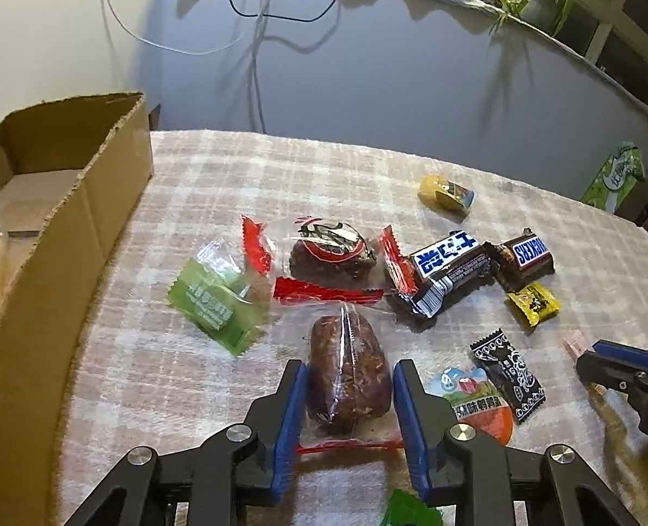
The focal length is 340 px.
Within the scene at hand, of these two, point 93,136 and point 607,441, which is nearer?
point 607,441

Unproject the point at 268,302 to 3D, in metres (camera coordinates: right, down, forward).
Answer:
(-0.028, 0.020, 0.167)

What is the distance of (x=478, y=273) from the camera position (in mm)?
187

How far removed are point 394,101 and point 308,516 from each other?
27.44 inches

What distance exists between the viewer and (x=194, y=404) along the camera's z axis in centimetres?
12.5

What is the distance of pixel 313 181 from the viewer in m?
0.242

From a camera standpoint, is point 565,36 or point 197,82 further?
point 565,36

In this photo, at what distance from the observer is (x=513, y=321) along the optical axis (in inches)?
7.24

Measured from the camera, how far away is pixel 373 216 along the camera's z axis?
226mm

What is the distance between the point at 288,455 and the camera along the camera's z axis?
2.95 inches

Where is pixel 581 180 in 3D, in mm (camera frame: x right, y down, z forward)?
(731, -253, 740)

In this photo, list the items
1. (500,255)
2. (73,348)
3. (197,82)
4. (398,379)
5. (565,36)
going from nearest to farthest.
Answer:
(398,379) < (73,348) < (500,255) < (197,82) < (565,36)

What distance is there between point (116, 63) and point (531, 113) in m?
0.840

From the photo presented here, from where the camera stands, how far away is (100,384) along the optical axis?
12.0 centimetres

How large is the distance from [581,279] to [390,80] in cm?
53.6

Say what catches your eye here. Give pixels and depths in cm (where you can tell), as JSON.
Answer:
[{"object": "clear-wrapped brown date cake", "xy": [349, 382]}, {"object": "black candy", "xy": [507, 376], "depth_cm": 14.7}, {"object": "table", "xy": [603, 258], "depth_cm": 25.8}, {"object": "cardboard box", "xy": [79, 225], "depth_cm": 12.5}, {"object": "yellow jelly cup", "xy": [446, 194], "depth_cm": 23.1}, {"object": "pale green snack pack", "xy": [215, 296], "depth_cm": 15.0}]

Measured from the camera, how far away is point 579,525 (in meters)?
0.034

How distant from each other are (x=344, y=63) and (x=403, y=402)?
644 millimetres
